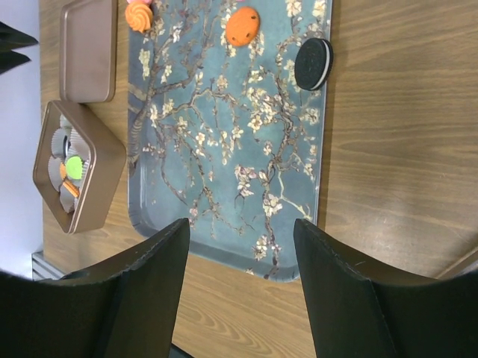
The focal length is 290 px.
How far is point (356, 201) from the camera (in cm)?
27.5
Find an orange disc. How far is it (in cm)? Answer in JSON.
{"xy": [243, 25], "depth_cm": 31.8}
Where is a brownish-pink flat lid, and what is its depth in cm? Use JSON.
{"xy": [90, 48], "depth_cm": 52.6}
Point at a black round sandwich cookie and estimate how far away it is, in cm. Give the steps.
Position in the image: (313, 65)
Edge pixels: (313, 37), (313, 90)
Size in the image = 90 - 37 = 53 px
Physical size ≈ 4.6 cm
Distance from the camera = focal length · physical size / size in the image = 290 · 4.6 / 53 = 25.2 cm
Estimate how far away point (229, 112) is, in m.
0.345
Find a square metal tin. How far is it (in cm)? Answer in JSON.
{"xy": [101, 168], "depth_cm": 45.6}
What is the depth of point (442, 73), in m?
0.230
